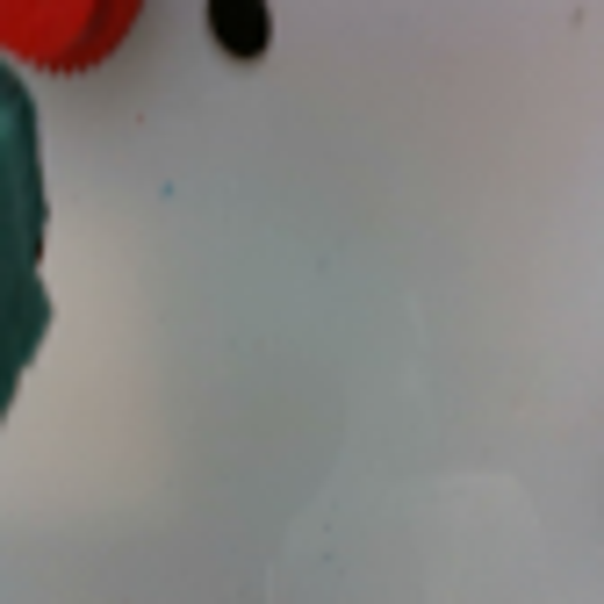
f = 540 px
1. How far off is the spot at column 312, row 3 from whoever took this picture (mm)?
approximately 228 millimetres
